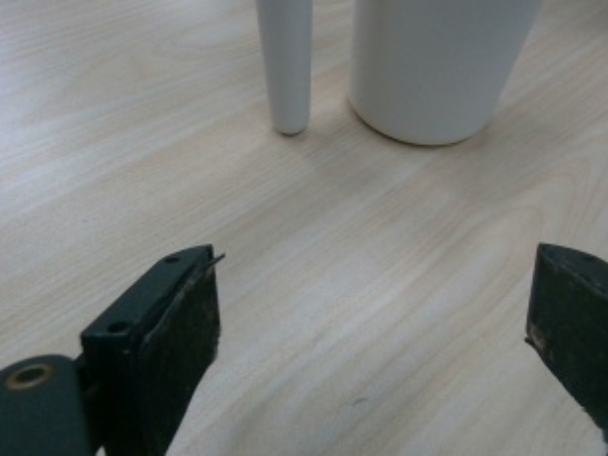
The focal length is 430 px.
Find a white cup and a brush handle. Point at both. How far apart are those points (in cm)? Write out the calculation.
White cup: pixel (434, 46), depth ≈ 15.7 cm
Brush handle: pixel (296, 40), depth ≈ 15.6 cm
Offset in the image plane ≈ 5.1 cm
Depth offset = 15.7 − 15.6 = 0.1 cm
Straight-line distance = √(offset in the image plane² + depth offset²) = √(5.1² + 0.1²) = 5.1 cm
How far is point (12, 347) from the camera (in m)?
0.123
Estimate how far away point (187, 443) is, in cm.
11.2
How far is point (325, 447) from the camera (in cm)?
11.5
